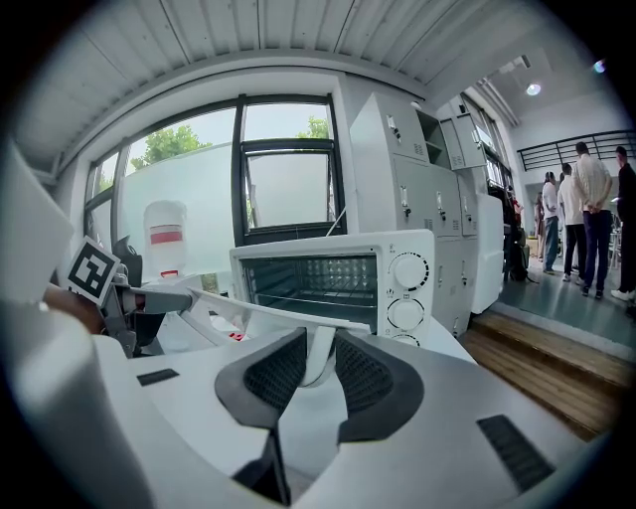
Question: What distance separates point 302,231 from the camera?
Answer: 1.290 m

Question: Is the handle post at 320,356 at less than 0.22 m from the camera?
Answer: yes

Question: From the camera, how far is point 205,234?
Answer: 1.178 m

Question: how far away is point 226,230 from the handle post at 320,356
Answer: 1.424 m

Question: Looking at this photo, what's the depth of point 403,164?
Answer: 0.663 m

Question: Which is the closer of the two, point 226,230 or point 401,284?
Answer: point 401,284

